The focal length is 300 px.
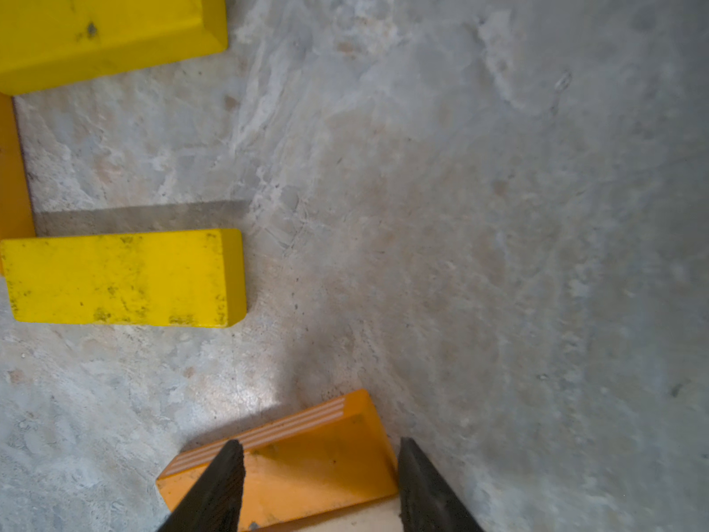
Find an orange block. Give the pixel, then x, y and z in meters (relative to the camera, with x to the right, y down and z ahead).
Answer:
(307,459), at (-0.016, 0.059, 0.094)

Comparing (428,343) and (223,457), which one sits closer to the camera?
(223,457)

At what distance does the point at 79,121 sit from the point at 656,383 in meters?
0.211

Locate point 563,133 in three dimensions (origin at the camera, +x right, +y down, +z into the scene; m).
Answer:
(0.058, -0.034, 0.094)

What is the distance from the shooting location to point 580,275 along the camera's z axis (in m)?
0.098

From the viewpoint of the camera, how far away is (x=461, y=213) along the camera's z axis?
98mm

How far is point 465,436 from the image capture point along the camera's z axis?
0.106 metres

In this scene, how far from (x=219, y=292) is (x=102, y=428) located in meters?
0.097

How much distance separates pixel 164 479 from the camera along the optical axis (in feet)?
0.334

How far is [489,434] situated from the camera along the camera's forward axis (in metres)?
0.105

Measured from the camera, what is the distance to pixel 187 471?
101 mm

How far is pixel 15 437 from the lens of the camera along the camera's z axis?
12.4 centimetres

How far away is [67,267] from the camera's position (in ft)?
0.309

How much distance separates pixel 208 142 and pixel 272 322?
6.4 cm

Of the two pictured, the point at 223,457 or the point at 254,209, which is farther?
the point at 254,209

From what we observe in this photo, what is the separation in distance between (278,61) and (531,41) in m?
0.073

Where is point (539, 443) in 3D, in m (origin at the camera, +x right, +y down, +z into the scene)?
(0.060, 0.055, 0.104)

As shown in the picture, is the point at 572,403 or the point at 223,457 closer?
the point at 223,457
